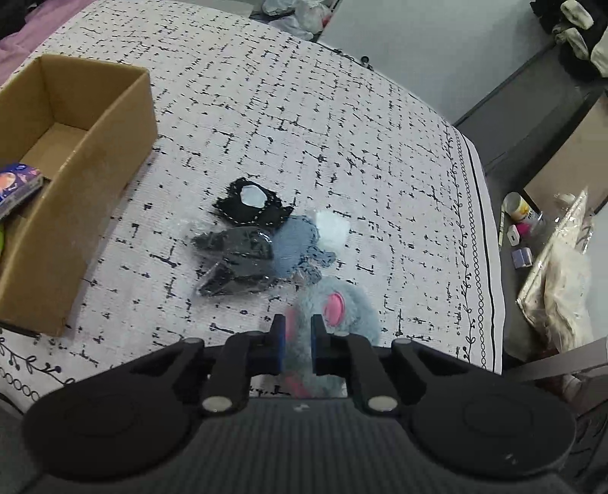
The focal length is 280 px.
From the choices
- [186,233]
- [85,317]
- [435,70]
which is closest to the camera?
[85,317]

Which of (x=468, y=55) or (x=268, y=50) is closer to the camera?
(x=268, y=50)

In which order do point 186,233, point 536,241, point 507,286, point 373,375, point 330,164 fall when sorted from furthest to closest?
point 536,241 > point 507,286 > point 330,164 > point 186,233 > point 373,375

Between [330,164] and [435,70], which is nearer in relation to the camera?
[330,164]

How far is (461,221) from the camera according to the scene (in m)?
0.41

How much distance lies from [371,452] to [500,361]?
429mm

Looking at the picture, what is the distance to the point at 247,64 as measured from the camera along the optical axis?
34.8 cm

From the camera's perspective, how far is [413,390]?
0.07m

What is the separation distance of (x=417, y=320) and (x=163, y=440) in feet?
1.01

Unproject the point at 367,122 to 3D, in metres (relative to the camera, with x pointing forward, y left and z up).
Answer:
(0.397, -0.105, 0.203)

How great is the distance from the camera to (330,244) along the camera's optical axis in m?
0.27

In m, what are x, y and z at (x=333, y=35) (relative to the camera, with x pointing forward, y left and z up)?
(1.121, -0.172, 1.114)

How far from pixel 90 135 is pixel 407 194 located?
0.37 metres

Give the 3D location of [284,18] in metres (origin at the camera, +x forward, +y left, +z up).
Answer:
(1.123, 0.084, 1.259)

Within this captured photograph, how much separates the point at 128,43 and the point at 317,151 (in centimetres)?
35.4

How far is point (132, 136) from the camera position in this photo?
0.576ft

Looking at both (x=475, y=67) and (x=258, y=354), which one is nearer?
(x=258, y=354)

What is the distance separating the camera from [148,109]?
0.18 meters

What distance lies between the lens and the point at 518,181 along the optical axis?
0.55 m

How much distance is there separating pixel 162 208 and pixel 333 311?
0.17 metres

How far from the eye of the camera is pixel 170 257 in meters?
0.21

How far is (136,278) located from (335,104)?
36.1 centimetres

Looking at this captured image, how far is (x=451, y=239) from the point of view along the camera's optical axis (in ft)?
1.24
